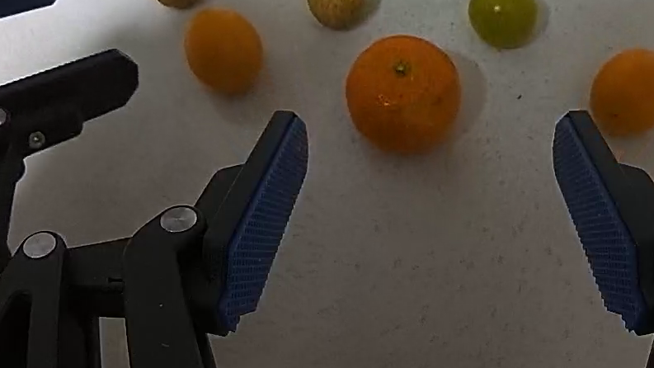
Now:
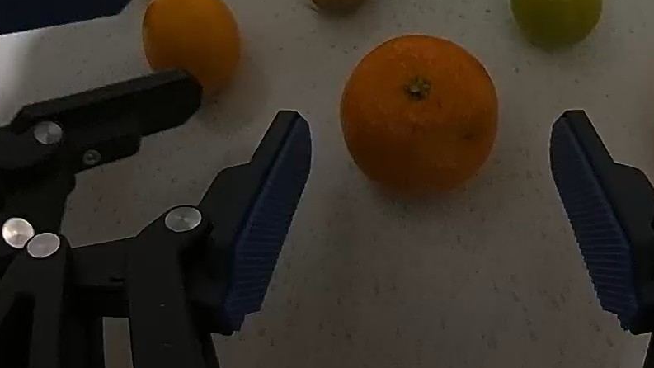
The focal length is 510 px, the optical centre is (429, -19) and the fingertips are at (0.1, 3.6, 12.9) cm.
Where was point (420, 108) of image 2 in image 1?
[405, 82]
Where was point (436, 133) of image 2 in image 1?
[417, 100]
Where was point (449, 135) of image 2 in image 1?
[425, 102]
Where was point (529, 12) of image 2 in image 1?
[482, 21]
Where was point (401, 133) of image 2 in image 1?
[392, 101]
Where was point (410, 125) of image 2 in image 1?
[398, 95]
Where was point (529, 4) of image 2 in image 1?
[481, 14]
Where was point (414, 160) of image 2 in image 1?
[401, 121]
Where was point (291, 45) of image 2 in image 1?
[300, 55]
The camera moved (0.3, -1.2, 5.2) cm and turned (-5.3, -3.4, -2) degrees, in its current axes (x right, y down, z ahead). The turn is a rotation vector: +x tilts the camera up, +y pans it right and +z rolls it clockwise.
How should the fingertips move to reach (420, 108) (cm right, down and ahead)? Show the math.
In image 1: (405, 82)
Lens distortion: small
With the camera's turn undone = (405, 82) rotated by (5.3, 3.4, 2) degrees = (433, 33)
Shift in y = 33 - 108 = -75 px
Pixels from centre = 33 - (-19) = 52 px
Depth = (focal length × move down - pixels from centre × move ahead) / shift = (510 × (-1.2) - 52 × 5.2) / (-75) = (-612 - 270.4) / (-75) = -882.4 / (-75) = 11.8 cm
Right of the camera = (x - centre x) × depth / focal length = (420 - 429) × 11.8 / 510 = -0.2 cm
Down from the camera = (y - centre y) × depth / focal length = (108 - (-19)) × 11.8 / 510 = 2.9 cm
From the fingertips = (right, down, depth) - fingertips = (-0.2, 2.9, 11.8) - (0.1, 3.6, 12.9) = (-0.3, -0.7, -1.1) cm
If I closed now, would that point be between the fingertips? yes
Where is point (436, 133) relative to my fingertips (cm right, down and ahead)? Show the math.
In image 1: (417, 100)
Lens distortion: small
With the camera's turn undone = (417, 100) rotated by (5.3, 3.4, 2) degrees = (444, 51)
Shift in y = 51 - 133 = -82 px
Pixels from centre = 51 - (-19) = 70 px
Depth = (focal length × move down - pixels from centre × move ahead) / shift = (510 × (-1.2) - 70 × 5.2) / (-82) = (-612 - 364) / (-82) = -976 / (-82) = 11.9 cm
Right of the camera = (x - centre x) × depth / focal length = (436 - 429) × 11.9 / 510 = 0.2 cm
Down from the camera = (y - centre y) × depth / focal length = (133 - (-19)) × 11.9 / 510 = 3.5 cm
From the fingertips = (right, down, depth) - fingertips = (0.2, 3.5, 11.9) - (0.1, 3.6, 12.9) = (0.1, -0.1, -1.0) cm
If I closed now, would that point be between the fingertips? yes
